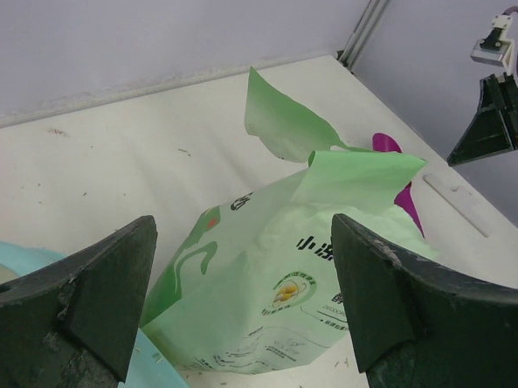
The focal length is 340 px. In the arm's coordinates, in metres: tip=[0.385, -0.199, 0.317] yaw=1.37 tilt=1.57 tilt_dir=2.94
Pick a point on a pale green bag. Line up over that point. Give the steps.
Pale green bag: at (246, 301)
Going straight down, the gripper lands at: (197, 332)
Error right in the picture ≈ 0.026 m
Error up in the picture ≈ 0.004 m
Picture right, in the arm's axes = (cos(yaw), sin(yaw)) = (cos(1.37), sin(1.37)) = (0.199, 0.980)
Picture up, in the arm's axes = (-sin(yaw), cos(yaw)) = (-0.980, 0.199)
Move = error right × picture right + error up × picture up = 0.026 × (0.199, 0.980) + 0.004 × (-0.980, 0.199) = (0.001, 0.026) m
Goal = tip + move = (0.385, -0.199) + (0.001, 0.026) = (0.386, -0.173) m
Distance to move = √(0.001² + 0.026²) = 0.026 m
Already lined up (within 0.02 m)? 0.026 ≥ 0.02, so no
